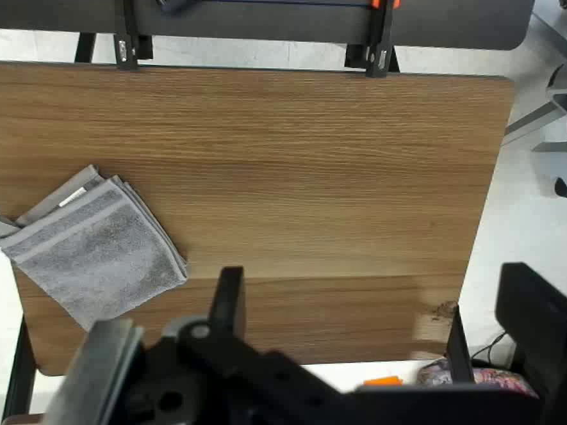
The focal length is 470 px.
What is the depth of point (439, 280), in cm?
70.0
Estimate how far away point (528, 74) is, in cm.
122.4
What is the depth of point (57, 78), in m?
0.511
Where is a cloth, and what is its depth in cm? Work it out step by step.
Position in the image: (98, 253)
Edge pixels: (34, 282), (153, 215)
Span in pixels = √((153 − 34)² + (282 − 215)²) = 137 px
Physical span ≈ 17.5 cm
Depth = focal length × physical span ÷ span in pixels = 470 × 17.5 ÷ 137 = 60.0 cm
